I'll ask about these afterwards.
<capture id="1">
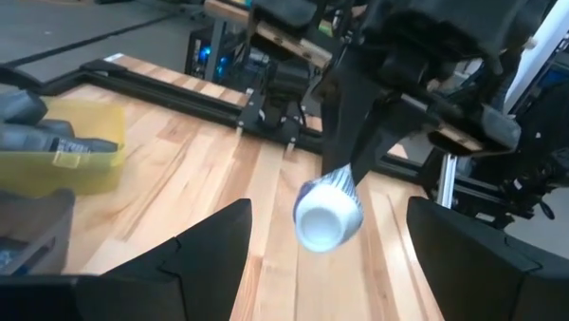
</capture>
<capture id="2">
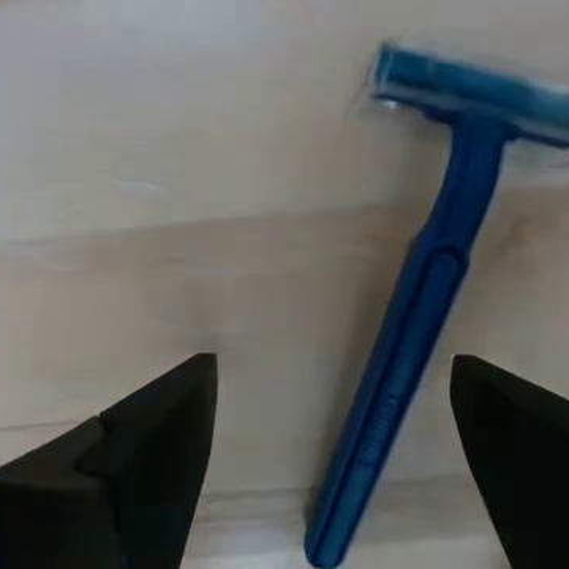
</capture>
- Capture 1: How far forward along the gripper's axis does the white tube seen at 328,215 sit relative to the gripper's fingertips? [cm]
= 1.5
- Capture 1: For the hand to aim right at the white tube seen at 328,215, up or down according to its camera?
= down
